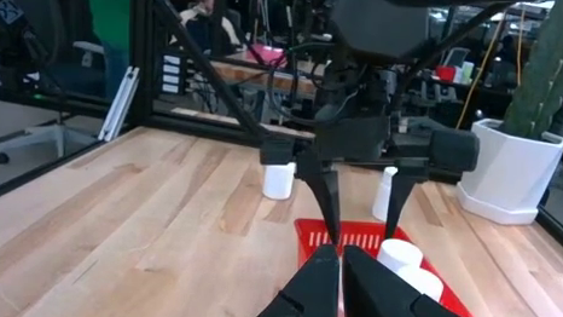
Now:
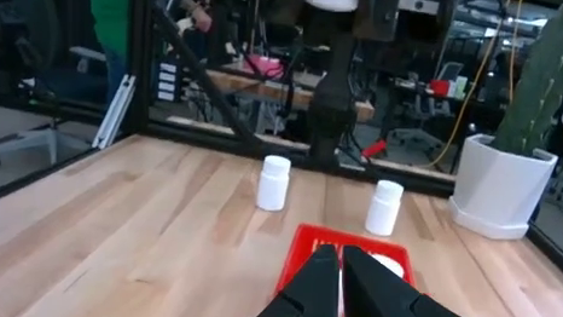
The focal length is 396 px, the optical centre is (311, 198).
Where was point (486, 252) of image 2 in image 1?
[495, 237]
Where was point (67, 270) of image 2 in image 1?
[76, 261]
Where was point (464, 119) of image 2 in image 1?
[471, 104]
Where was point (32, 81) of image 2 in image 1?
[36, 76]
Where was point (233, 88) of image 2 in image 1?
[238, 79]
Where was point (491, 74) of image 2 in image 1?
[498, 59]
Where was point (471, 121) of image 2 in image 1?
[478, 107]
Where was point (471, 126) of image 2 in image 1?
[478, 112]
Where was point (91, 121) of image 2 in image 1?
[96, 115]
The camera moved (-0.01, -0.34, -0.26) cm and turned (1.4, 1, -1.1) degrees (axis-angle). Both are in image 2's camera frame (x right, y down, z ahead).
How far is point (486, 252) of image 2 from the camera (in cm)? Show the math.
Match in image 1: (495, 237)
Lens distortion: small
Without the rotation = (495, 237) rotated by (-1.4, -1, 1.1) degrees = (486, 250)
Disparity in y = 250 - 252 = -2 px, too small to triangulate
Depth by eye ~ 57.1 cm
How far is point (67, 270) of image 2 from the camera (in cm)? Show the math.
Match in image 1: (76, 261)
Lens distortion: small
Without the rotation = (76, 261) rotated by (-1.4, -1, 1.1) degrees = (64, 267)
Disparity in x = 64 - 67 = -3 px, too small to triangulate
Depth by eye ~ 35.3 cm
